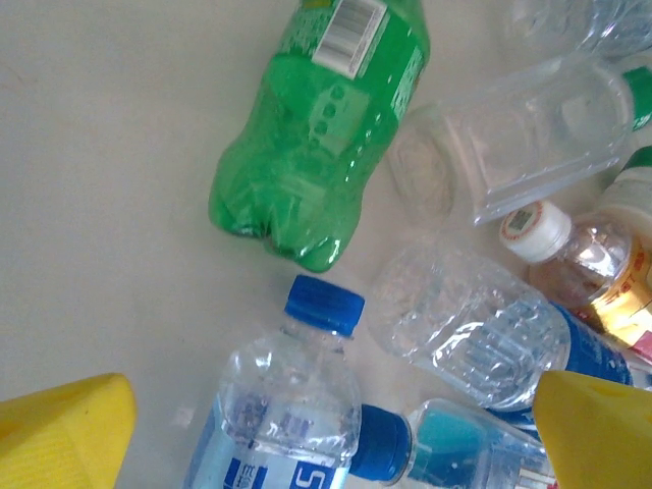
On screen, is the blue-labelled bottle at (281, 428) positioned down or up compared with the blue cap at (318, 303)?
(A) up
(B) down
B

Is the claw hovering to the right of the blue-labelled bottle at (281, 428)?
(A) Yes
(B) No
A

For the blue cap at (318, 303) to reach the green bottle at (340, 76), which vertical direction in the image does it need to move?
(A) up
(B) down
A

